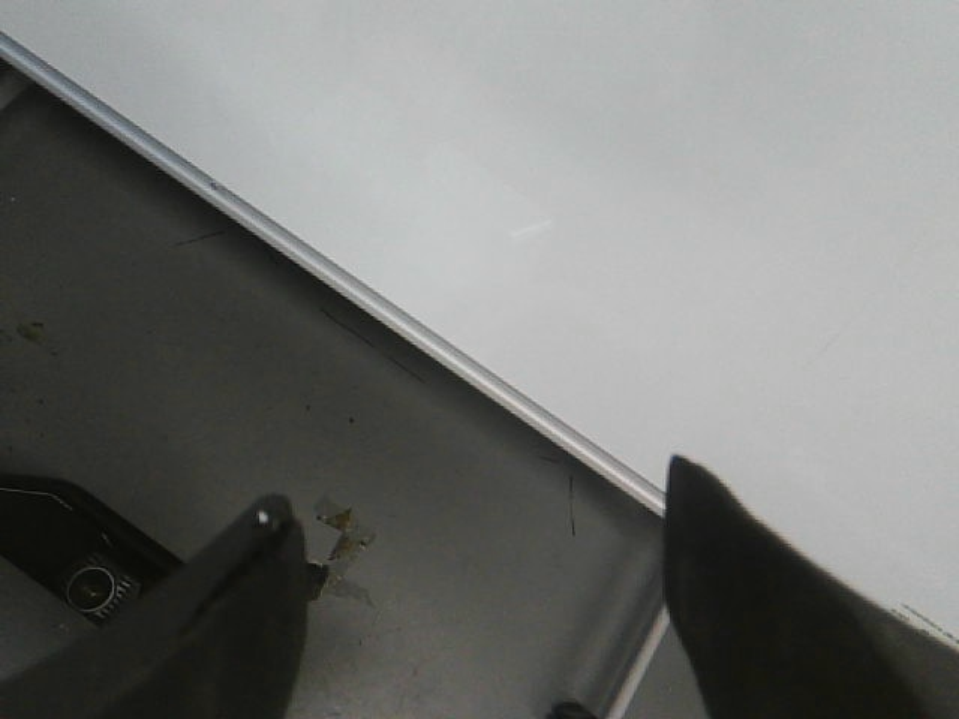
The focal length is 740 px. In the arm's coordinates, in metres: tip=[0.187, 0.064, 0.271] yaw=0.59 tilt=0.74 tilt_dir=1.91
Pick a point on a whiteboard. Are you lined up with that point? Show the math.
Whiteboard: pixel (664, 220)
Going straight down, the gripper lands at: (337, 610)
Gap right in the image ≈ 0.137 m
Gap up in the image ≈ 0.177 m
Image right, in the arm's axes = (cos(yaw), sin(yaw)) = (cos(0.59), sin(0.59)) = (0.831, 0.556)
Image up, in the arm's axes = (-sin(yaw), cos(yaw)) = (-0.556, 0.831)
Move = gap right * image right + gap up * image up = 0.137 * (0.831, 0.556) + 0.177 * (-0.556, 0.831) = (0.015, 0.223) m
Goal = tip + move = (0.187, 0.064) + (0.015, 0.223) = (0.202, 0.287) m
Length of the move = sqrt(0.015^2 + 0.223^2) = 0.224 m
Lined up (within 0.02 m)? 0.224 >= 0.02, so no
